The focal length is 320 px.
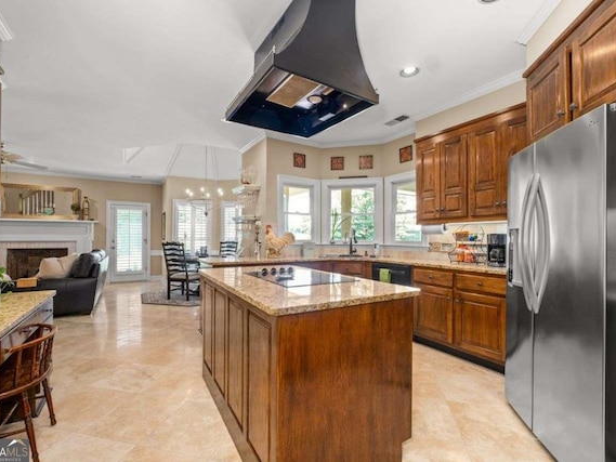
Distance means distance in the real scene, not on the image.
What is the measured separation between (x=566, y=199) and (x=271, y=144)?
3824mm

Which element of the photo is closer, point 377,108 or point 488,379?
point 488,379

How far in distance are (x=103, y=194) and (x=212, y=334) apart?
25.1 feet

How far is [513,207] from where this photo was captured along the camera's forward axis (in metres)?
2.27

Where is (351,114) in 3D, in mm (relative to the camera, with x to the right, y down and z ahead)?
(280, -758, 2091)

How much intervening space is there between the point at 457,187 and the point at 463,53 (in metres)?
1.32

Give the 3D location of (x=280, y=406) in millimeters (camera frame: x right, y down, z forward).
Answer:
(-117, 755, 1387)

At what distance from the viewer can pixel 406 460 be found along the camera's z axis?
1809 millimetres

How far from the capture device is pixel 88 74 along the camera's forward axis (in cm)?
315

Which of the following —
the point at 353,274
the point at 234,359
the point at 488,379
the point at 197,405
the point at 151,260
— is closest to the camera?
the point at 234,359

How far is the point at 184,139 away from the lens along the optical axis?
5200 millimetres

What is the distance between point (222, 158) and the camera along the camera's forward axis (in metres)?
7.84

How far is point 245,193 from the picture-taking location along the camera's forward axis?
16.5ft

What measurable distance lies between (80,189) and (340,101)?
827cm

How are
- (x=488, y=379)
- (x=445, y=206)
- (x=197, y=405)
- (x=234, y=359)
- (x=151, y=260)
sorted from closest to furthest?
1. (x=234, y=359)
2. (x=197, y=405)
3. (x=488, y=379)
4. (x=445, y=206)
5. (x=151, y=260)

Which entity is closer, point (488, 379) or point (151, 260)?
point (488, 379)

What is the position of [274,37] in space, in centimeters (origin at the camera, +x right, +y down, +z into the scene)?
(-25, -142, 236)

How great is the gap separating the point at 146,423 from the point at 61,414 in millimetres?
632

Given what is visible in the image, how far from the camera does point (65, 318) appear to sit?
4.68m

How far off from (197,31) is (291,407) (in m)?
2.68

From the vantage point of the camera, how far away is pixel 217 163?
26.5 feet

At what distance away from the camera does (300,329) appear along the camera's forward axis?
144 centimetres
